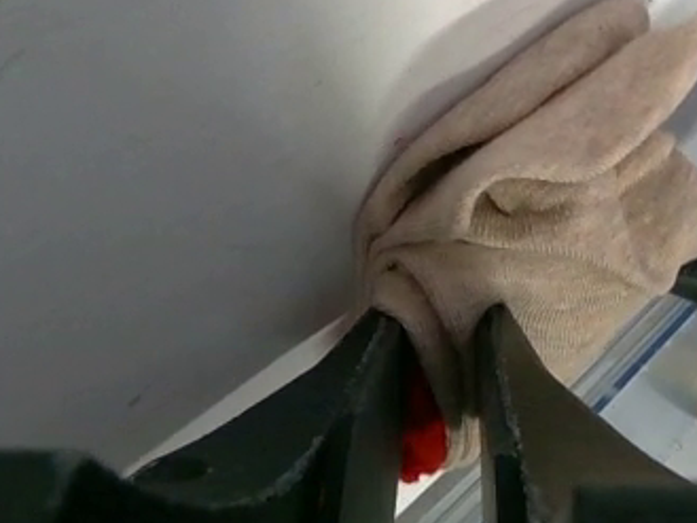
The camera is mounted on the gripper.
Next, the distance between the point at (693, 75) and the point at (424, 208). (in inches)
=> Close to 2.4 inches.
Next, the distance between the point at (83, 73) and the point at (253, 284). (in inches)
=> Close to 2.0 inches.
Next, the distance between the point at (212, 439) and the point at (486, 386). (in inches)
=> Close to 1.6 inches.
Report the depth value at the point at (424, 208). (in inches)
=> Approximately 5.4 inches.
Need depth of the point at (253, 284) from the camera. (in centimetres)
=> Estimated at 13.2 centimetres.
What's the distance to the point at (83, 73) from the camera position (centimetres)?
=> Roughly 8.8 centimetres from the viewpoint.
